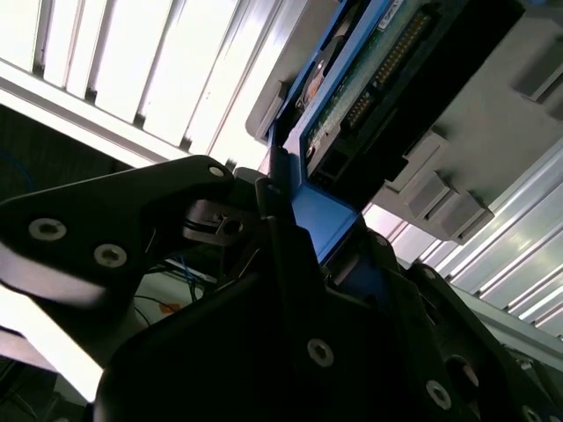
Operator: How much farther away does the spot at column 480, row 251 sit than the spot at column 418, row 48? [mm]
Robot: approximately 223 mm
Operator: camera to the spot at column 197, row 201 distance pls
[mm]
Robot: approximately 105 mm
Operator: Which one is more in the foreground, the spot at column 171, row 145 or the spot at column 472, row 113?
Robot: the spot at column 472, row 113
